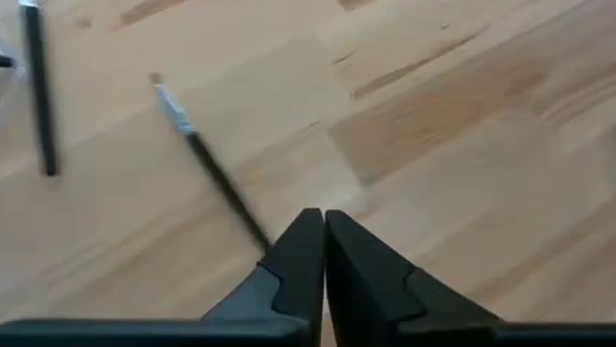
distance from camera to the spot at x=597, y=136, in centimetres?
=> 27.0
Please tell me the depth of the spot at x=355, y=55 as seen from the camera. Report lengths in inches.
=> 9.5
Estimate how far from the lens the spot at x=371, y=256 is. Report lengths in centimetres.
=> 8.0
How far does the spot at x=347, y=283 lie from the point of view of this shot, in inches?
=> 3.3
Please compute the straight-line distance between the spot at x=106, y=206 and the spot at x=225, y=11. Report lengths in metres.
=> 0.116
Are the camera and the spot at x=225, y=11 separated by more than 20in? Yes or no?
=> no
